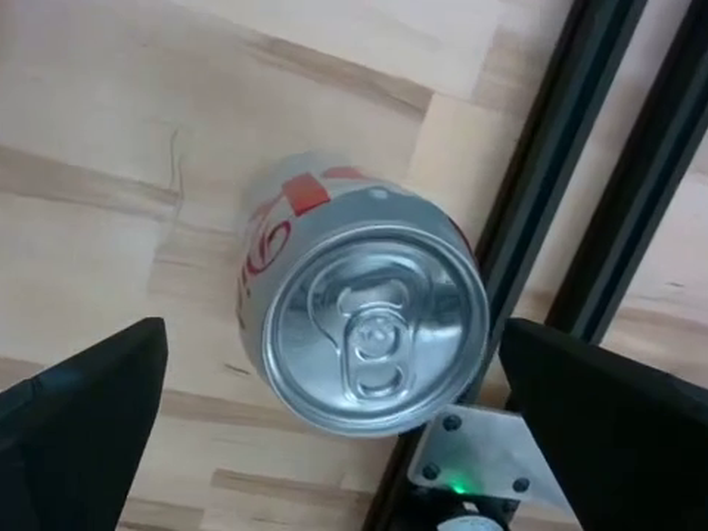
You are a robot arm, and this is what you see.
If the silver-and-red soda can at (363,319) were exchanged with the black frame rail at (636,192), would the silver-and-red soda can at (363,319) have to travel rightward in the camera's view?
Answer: Yes
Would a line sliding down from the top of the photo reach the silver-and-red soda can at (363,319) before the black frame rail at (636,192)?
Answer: No
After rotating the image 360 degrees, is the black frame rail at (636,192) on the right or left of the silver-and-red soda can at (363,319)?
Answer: Right
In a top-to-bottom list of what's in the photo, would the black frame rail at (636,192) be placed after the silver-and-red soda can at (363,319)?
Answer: No
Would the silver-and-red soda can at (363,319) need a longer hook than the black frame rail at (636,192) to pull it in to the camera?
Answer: No
